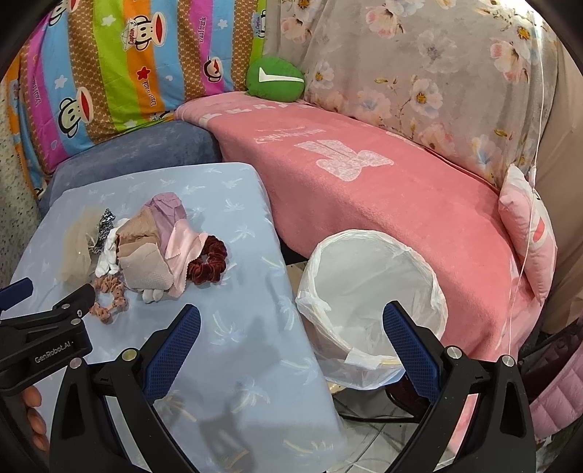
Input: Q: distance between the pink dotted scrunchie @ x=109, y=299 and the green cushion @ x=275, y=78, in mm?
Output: 1302
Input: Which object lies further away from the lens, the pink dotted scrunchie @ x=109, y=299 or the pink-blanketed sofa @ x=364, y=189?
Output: pink-blanketed sofa
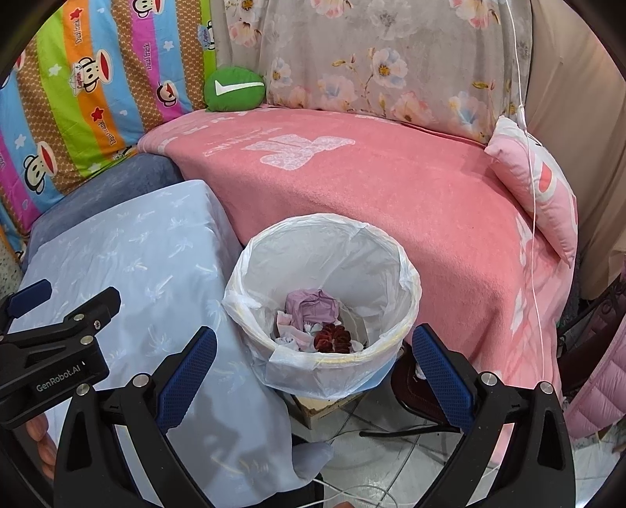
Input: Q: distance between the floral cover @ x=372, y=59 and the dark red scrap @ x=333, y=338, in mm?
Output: 973
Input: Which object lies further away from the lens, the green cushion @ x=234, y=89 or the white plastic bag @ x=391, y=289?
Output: green cushion
